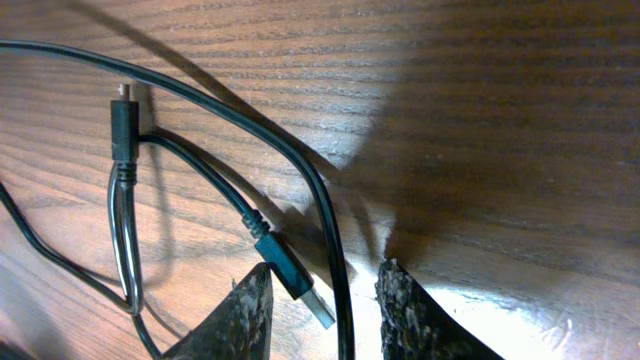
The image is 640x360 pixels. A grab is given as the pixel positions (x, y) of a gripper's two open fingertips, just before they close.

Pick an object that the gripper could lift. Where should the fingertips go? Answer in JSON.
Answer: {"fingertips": [[107, 121], [163, 151]]}

